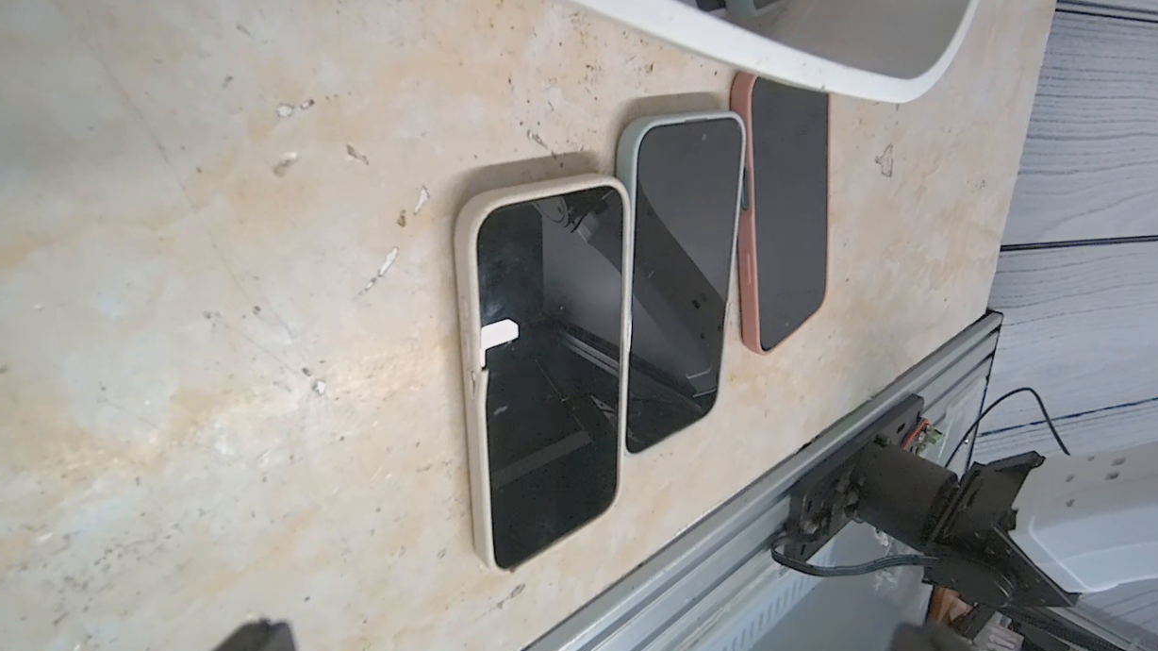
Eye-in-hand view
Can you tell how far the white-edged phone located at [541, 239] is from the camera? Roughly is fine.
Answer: Depth: 0.23 m.
